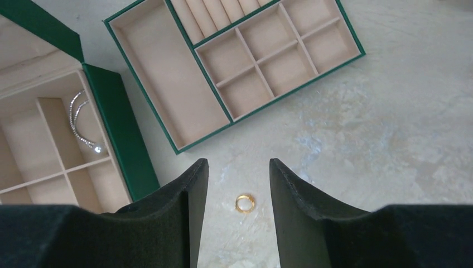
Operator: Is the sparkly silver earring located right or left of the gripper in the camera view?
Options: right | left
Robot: left
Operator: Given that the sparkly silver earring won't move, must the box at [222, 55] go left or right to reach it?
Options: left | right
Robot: left
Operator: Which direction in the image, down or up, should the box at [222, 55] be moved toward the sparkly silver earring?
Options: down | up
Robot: down
